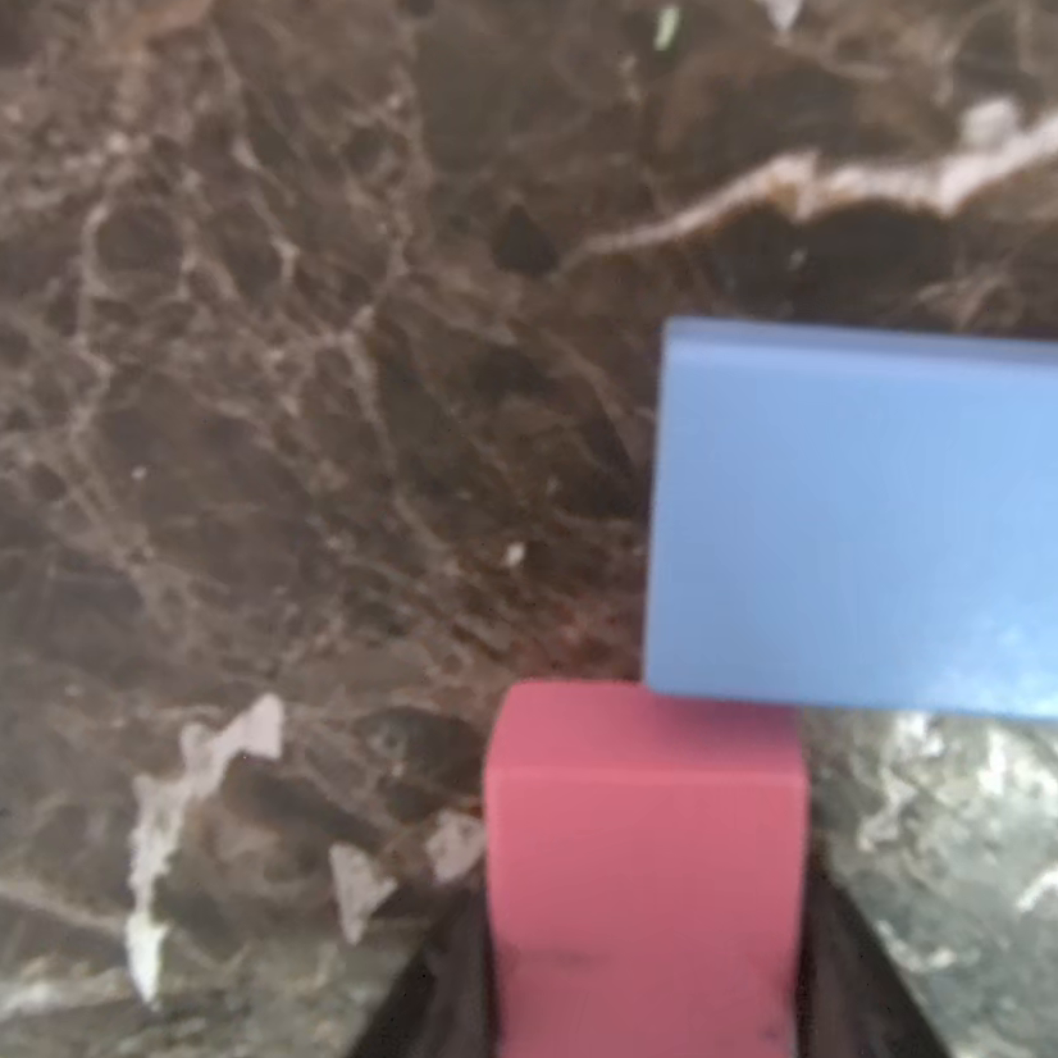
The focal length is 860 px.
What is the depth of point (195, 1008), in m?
0.102
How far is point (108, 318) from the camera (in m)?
0.081
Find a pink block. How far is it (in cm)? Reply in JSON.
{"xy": [643, 793], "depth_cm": 7.5}
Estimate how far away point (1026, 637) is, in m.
0.070
